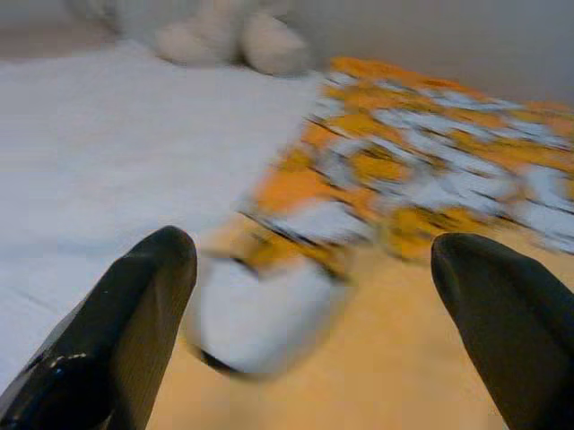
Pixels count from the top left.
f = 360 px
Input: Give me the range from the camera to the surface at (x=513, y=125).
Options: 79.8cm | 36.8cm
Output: 79.8cm
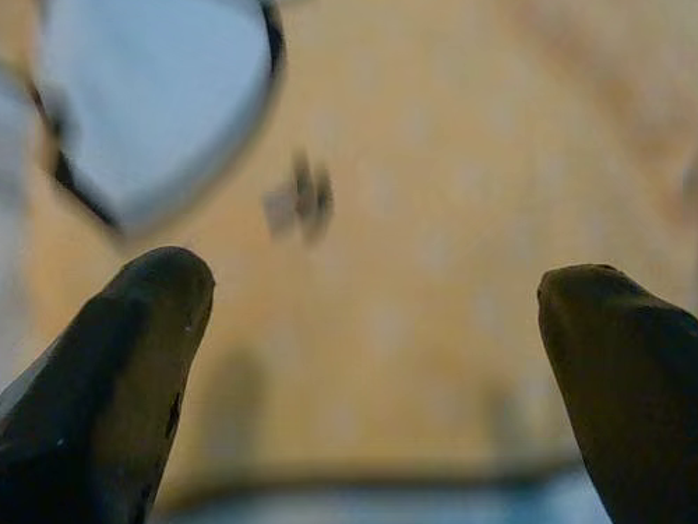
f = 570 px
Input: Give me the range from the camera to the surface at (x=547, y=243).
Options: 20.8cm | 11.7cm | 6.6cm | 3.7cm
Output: 20.8cm
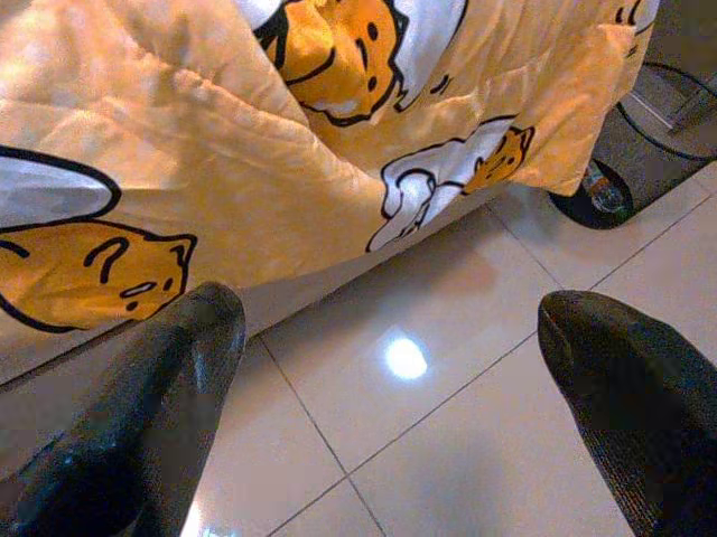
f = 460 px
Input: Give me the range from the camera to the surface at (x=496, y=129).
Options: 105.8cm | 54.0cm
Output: 54.0cm
